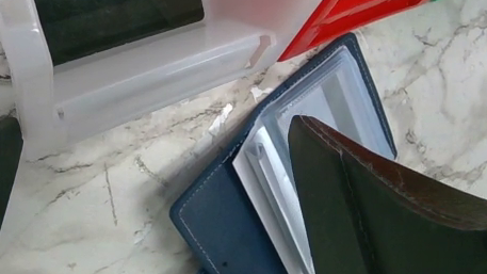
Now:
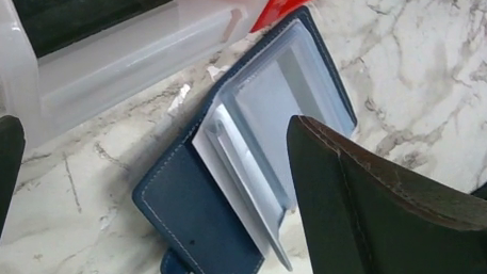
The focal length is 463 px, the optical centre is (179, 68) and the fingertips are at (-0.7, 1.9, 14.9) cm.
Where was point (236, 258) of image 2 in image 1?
out of view
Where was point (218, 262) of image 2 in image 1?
out of view
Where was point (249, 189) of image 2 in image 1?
[285, 214]
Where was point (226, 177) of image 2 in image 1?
[263, 200]
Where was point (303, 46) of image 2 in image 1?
[348, 73]
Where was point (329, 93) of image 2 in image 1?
[371, 122]
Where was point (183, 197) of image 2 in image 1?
[220, 218]
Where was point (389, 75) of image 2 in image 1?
[432, 108]
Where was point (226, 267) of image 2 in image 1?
out of view
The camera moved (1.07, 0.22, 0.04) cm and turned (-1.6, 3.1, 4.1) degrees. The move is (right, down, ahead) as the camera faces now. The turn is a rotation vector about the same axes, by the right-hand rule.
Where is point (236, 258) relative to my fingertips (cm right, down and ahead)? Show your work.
Match in image 1: out of view, so can't triangulate
Depth by eye ≈ 25.7 cm
Right of the camera = (x − centre x) × depth ÷ focal length = (236 − 179) × 25.7 ÷ 463 = 3.2 cm
Down from the camera = (y − centre y) × depth ÷ focal length = (258 − 68) × 25.7 ÷ 463 = 10.5 cm
Offset = (right, down, depth) − fingertips = (3.2, 10.5, 25.7) − (-0.7, 1.9, 14.9) = (3.9, 8.6, 10.8) cm
If I closed now, would that point be between the fingertips? no
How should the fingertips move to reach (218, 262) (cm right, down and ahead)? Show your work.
Match in image 1: out of view, so can't triangulate
Depth by eye ≈ 24.8 cm
Right of the camera = (x − centre x) × depth ÷ focal length = (218 − 179) × 24.8 ÷ 463 = 2.1 cm
Down from the camera = (y − centre y) × depth ÷ focal length = (262 − 68) × 24.8 ÷ 463 = 10.4 cm
Offset = (right, down, depth) − fingertips = (2.1, 10.4, 24.8) − (-0.7, 1.9, 14.9) = (2.8, 8.5, 9.9) cm
If I closed now, would that point be between the fingertips? no
